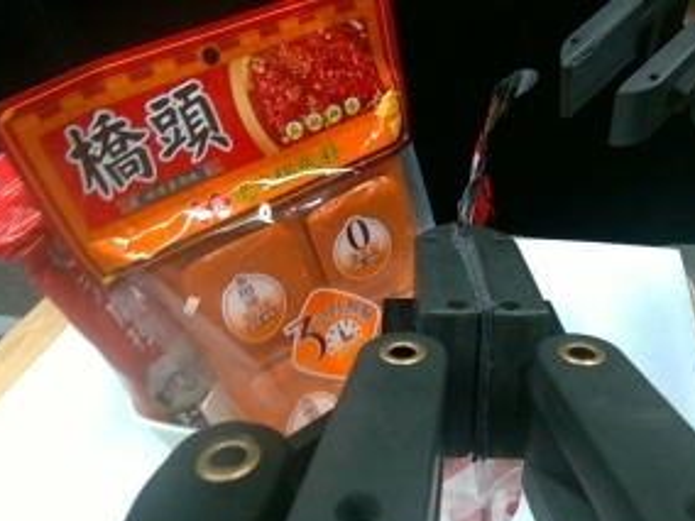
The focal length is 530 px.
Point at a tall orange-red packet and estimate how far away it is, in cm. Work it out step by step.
Position in the image: (172, 138)
Endpoints: (39, 197), (393, 41)
Size in pixels = sqrt((393 - 39)^2 + (197 - 41)^2) = 387 px
Real size ≈ 18.0 cm
Distance = focal length * real size / size in pixels = 530 * 18.0 / 387 = 24.7 cm
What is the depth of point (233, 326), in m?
0.267
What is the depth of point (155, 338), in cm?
28.7
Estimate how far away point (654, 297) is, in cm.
42.3
